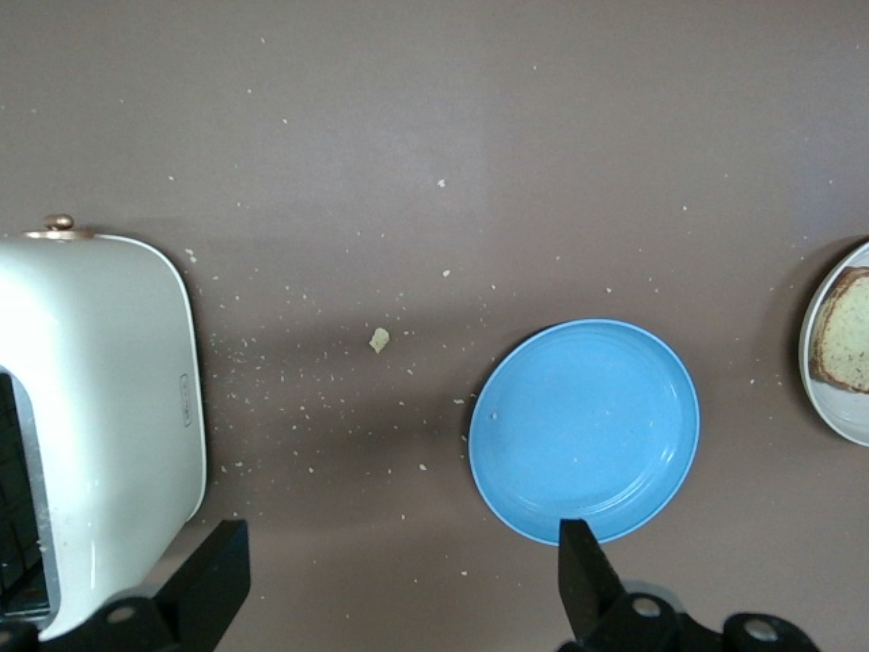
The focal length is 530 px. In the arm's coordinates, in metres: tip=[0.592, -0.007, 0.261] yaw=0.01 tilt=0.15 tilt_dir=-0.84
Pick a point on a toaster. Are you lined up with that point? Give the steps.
Toaster: pixel (97, 408)
Going straight down, the gripper lands at: (394, 344)
Gap right in the picture ≈ -0.152 m
Gap up in the picture ≈ 0.007 m (as if seen from straight overhead; perspective puts the point's pixel below the landing spot)
Picture right, in the arm's axes = (cos(yaw), sin(yaw)) = (cos(0.01), sin(0.01)) = (1.000, 0.010)
Picture up, in the arm's axes = (-sin(yaw), cos(yaw)) = (-0.010, 1.000)
Move = gap right × picture right + gap up × picture up = -0.152 × (1.000, 0.010) + 0.007 × (-0.010, 1.000) = (-0.152, 0.005) m
Goal = tip + move = (0.592, -0.007) + (-0.152, 0.005) = (0.440, -0.002) m
Length of the move = √((-0.152)² + 0.005²) = 0.152 m
Lined up (within 0.02 m)? 0.152 ≥ 0.02, so no
